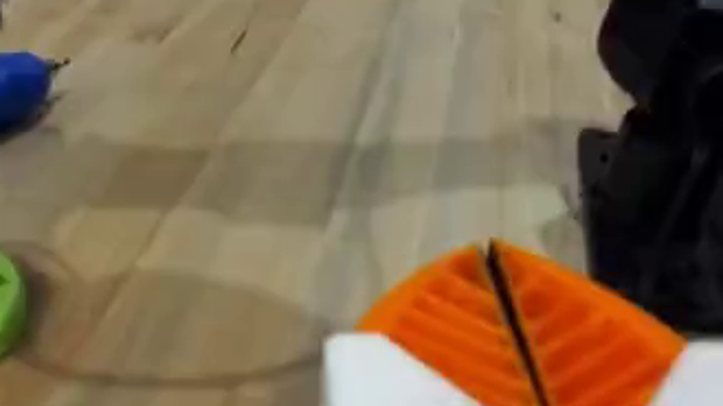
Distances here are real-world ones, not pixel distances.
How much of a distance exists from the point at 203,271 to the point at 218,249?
20 millimetres

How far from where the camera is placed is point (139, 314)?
388 millimetres

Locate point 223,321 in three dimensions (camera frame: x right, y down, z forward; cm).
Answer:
(-6.9, 5.9, 39.4)

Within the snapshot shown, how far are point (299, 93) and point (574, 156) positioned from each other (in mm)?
204

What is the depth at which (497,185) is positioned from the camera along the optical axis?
538 millimetres

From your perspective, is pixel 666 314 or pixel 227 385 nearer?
pixel 227 385

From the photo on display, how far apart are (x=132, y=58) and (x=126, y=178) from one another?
17.1 centimetres

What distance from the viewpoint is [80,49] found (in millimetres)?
617

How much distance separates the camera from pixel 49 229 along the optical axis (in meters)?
0.43

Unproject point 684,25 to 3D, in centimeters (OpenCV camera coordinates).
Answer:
(15.5, -8.6, 40.6)

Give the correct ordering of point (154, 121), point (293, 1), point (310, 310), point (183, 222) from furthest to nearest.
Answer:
point (293, 1) → point (154, 121) → point (183, 222) → point (310, 310)

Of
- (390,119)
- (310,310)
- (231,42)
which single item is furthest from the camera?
(231,42)

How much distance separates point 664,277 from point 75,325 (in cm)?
31.6

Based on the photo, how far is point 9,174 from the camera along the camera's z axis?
46.9 cm

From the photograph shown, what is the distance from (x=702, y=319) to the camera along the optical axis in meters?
0.44

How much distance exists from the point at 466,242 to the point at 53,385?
24.7 centimetres

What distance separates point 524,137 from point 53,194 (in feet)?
1.09

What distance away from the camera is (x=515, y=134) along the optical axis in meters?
0.60

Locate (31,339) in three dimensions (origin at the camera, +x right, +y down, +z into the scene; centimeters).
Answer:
(-15.6, 6.4, 36.5)

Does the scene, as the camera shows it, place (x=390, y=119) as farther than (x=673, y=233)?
Yes

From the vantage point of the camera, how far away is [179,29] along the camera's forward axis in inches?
26.45

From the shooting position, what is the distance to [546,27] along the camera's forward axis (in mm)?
782

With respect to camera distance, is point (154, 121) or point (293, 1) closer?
point (154, 121)
